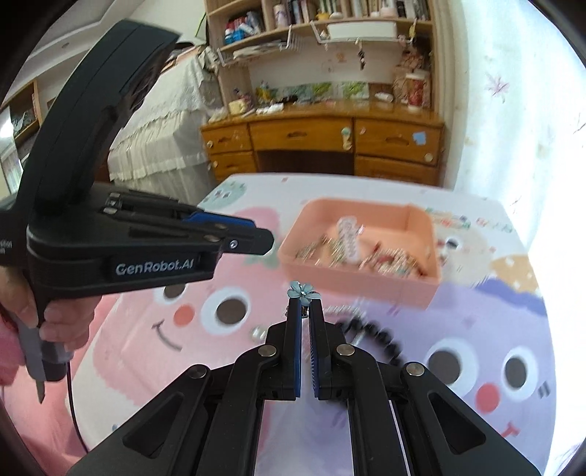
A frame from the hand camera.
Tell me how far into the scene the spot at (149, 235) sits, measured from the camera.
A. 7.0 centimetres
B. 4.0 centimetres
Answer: A
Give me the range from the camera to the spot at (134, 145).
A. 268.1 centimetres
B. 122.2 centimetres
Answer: B
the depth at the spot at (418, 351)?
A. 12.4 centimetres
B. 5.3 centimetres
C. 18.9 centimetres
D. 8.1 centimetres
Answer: C
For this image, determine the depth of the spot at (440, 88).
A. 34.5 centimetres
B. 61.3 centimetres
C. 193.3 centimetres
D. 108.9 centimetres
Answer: B
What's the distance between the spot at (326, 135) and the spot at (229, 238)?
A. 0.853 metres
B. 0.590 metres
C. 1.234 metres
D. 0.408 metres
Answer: A
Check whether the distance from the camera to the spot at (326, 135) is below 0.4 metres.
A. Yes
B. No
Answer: B
